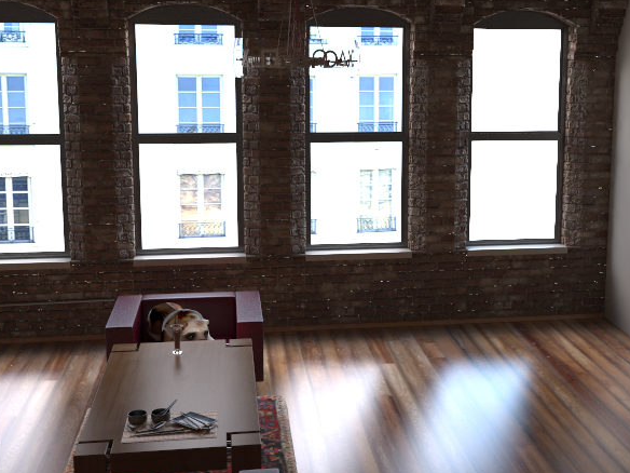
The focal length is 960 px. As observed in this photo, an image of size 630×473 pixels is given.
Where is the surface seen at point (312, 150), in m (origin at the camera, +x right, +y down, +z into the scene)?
(-0.02, -0.76, 8.46)

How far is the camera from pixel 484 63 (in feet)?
27.8

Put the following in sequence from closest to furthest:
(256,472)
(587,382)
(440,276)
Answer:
(256,472) → (587,382) → (440,276)

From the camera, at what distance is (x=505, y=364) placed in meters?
7.61

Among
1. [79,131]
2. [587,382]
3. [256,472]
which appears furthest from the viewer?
[79,131]

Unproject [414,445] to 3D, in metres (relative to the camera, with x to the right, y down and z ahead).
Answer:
(0.64, 1.33, 6.13)

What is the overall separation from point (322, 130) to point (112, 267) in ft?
7.03

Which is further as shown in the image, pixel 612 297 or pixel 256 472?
pixel 612 297

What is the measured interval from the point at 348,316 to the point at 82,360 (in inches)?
90.1

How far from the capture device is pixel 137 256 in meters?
8.44

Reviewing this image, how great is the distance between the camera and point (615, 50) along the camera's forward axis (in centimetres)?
831

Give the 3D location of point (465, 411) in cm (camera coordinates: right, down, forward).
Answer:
(105, 122, 666)

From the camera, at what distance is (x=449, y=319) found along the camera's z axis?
8717mm

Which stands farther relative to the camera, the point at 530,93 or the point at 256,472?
the point at 530,93

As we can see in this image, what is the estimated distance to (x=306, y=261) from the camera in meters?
8.47

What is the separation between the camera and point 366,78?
27.5 ft

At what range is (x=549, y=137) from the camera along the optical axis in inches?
339

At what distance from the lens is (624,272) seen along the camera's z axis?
27.4 ft

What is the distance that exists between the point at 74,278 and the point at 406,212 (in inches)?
115

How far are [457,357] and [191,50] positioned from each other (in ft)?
11.2

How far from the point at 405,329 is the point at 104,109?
3.21 m

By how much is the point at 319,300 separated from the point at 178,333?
250 cm

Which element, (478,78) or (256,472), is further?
(478,78)
